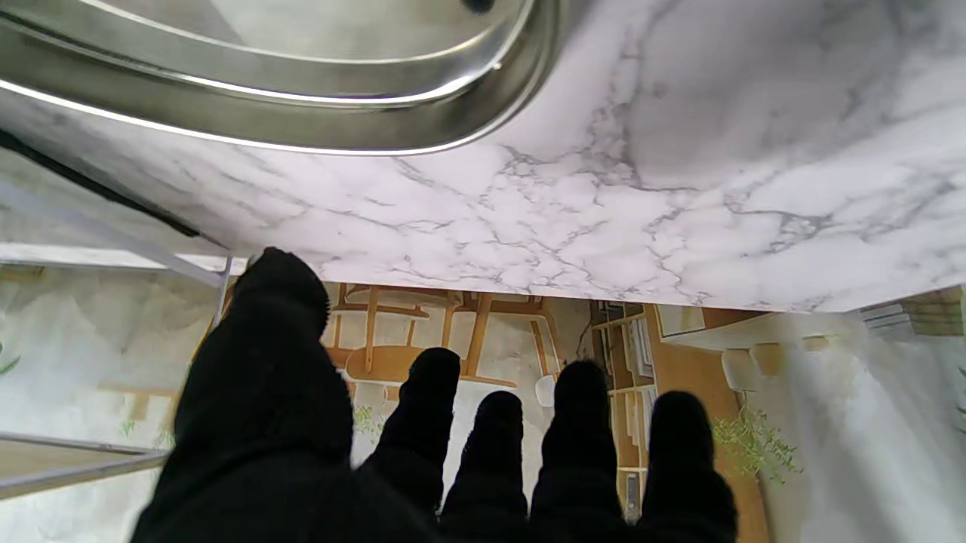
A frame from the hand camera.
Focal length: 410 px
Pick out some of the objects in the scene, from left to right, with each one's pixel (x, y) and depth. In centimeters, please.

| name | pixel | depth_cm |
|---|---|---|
| stainless steel sink | [347, 77] | 14.7 |
| green potted plant | [367, 423] | 62.5 |
| wooden chair | [373, 307] | 67.5 |
| wooden chair | [388, 365] | 65.3 |
| wooden chair | [484, 305] | 68.9 |
| white stool | [545, 386] | 65.7 |
| wooden bookshelf | [619, 340] | 70.6 |
| green potted plant | [755, 448] | 67.0 |

